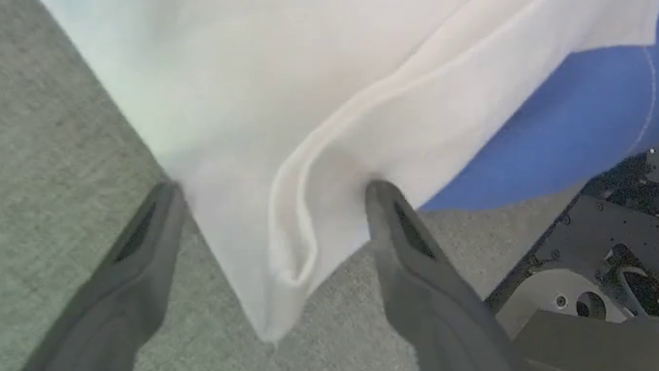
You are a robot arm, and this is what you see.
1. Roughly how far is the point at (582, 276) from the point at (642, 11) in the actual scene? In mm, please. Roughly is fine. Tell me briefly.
Just about 226 mm.
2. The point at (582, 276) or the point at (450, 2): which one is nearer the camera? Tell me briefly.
That's the point at (450, 2).
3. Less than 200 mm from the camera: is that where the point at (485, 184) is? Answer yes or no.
yes
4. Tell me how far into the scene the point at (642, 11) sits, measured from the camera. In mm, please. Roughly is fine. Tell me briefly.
Roughly 143 mm.
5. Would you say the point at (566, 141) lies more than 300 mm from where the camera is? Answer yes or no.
no
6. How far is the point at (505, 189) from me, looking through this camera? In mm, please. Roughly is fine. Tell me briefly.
I'd say 139 mm.
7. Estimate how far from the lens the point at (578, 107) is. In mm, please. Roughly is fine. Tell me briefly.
138 mm.
